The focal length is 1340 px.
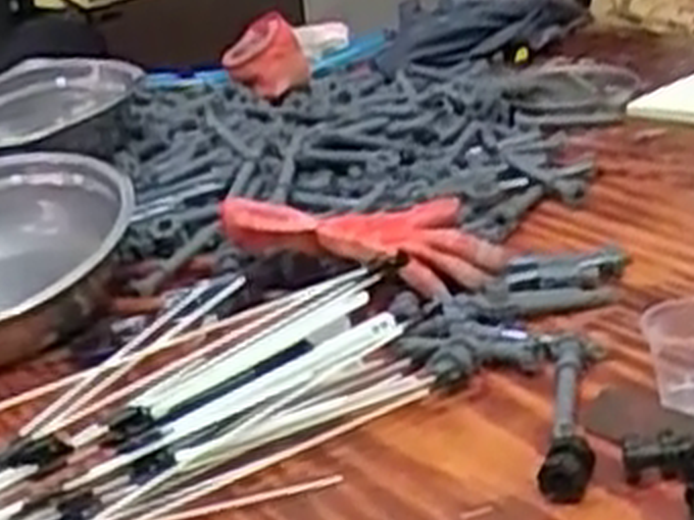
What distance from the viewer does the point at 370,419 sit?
0.753 meters

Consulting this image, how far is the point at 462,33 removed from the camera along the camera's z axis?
155.8 cm

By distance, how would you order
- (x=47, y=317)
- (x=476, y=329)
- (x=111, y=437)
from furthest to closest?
1. (x=47, y=317)
2. (x=476, y=329)
3. (x=111, y=437)

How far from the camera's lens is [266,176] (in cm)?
111.2

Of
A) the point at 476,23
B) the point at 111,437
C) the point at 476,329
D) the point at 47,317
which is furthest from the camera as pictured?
the point at 476,23

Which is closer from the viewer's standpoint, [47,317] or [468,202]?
[47,317]

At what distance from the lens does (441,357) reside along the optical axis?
79.8 cm

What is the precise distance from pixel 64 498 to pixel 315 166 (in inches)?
19.03

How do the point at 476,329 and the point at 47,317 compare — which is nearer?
the point at 476,329

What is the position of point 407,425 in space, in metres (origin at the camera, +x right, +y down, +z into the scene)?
(0.034, 0.093, 0.748)

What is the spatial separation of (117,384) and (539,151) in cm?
54.4

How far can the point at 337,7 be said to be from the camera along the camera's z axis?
1803 millimetres

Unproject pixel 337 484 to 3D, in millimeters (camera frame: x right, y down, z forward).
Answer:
(-5, 118, 700)

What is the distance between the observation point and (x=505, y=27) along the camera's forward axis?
61.05 inches

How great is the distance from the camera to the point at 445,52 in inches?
59.84

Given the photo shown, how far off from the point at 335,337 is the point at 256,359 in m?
0.049

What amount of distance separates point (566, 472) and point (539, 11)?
1061 millimetres

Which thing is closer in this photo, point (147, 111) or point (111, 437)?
point (111, 437)

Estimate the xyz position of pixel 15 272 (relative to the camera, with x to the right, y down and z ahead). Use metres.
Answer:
(-0.258, 0.010, 1.058)

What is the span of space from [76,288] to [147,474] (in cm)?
23.9

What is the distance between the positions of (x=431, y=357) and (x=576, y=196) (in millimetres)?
320

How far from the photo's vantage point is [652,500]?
647 millimetres

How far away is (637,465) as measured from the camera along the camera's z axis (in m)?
0.665
